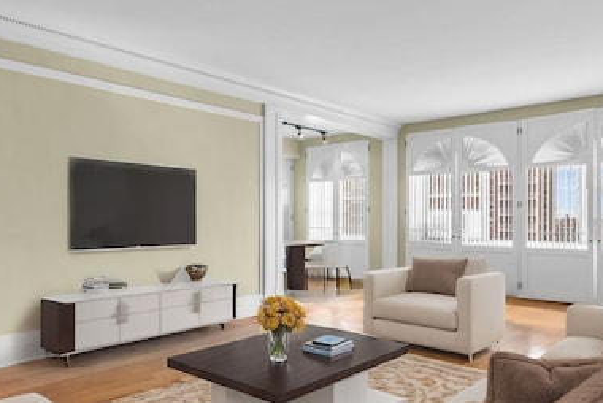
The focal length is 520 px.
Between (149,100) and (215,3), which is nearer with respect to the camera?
(215,3)

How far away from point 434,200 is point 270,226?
10.8ft

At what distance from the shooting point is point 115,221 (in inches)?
182

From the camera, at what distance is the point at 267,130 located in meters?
6.17

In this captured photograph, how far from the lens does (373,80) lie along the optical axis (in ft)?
19.5

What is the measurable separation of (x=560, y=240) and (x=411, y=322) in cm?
372

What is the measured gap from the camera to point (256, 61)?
16.9 ft

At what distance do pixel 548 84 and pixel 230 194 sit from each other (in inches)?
150

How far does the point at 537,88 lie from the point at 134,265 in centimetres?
498

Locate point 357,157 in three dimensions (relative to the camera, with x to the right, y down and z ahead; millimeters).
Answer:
(964, -745, 9306)

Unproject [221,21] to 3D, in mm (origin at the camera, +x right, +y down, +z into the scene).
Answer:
(-633, -1394, 4128)

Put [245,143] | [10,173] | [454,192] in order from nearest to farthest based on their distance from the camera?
[10,173], [245,143], [454,192]

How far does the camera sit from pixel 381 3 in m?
3.88

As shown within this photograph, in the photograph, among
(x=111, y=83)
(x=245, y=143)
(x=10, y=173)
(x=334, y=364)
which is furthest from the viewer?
(x=245, y=143)

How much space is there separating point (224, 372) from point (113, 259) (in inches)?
99.6

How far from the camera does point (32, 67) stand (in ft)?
13.5

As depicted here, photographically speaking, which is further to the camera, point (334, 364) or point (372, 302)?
point (372, 302)

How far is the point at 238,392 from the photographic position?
253 centimetres

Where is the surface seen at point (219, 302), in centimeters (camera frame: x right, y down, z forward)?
(-81, 99, 502)

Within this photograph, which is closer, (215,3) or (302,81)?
(215,3)

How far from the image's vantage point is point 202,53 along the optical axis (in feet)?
16.0

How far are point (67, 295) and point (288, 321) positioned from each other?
241 centimetres

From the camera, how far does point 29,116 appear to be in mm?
4073
